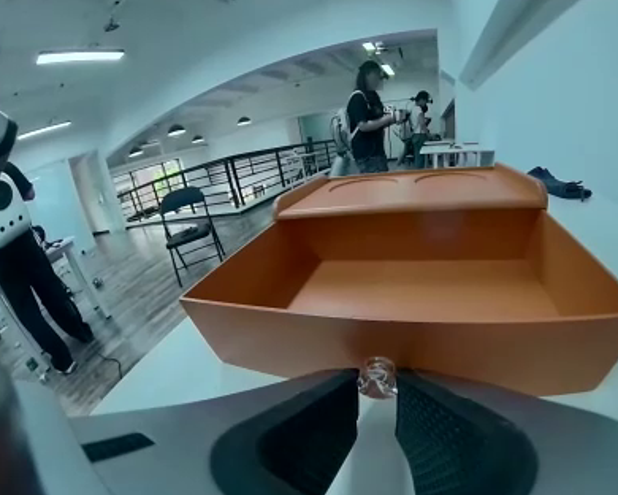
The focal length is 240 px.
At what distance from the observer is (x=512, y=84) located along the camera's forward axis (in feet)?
2.877

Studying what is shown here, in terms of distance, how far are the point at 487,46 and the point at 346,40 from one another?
6.304 feet

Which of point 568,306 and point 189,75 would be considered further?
point 189,75

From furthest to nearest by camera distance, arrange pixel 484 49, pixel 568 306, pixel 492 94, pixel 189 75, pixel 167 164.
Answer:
pixel 167 164, pixel 189 75, pixel 492 94, pixel 484 49, pixel 568 306

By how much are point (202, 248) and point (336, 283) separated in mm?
3032

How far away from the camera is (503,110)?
110.7 cm

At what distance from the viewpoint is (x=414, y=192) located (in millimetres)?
207

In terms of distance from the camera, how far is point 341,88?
381.3cm

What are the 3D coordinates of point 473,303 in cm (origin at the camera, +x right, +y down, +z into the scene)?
(12.7, 4.6, 15.6)

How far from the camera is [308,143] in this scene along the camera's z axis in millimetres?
4342

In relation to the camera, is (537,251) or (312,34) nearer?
(537,251)

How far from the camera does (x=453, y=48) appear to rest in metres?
1.807

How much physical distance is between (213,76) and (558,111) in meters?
4.313

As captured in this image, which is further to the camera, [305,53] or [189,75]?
[189,75]

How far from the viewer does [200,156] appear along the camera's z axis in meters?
5.501

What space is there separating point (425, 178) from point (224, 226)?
154.23 inches

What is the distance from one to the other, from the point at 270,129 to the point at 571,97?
4856 millimetres

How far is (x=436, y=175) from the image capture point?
0.841ft

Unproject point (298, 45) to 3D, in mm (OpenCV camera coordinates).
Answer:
(-287, -2558, 2630)

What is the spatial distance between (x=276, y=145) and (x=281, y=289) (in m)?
4.888

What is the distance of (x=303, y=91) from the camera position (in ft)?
13.346

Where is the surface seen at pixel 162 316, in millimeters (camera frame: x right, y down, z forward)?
(-1154, 511, 1801)

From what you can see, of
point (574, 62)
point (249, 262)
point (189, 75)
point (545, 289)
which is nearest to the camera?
point (545, 289)
